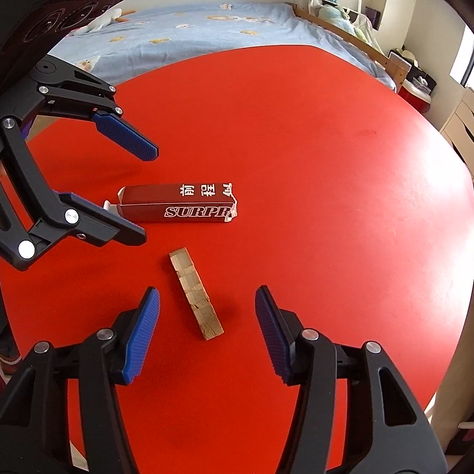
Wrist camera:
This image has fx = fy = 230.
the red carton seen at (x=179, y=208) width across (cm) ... 3
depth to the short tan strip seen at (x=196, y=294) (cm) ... 13
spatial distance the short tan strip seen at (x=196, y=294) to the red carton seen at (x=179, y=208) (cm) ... 6
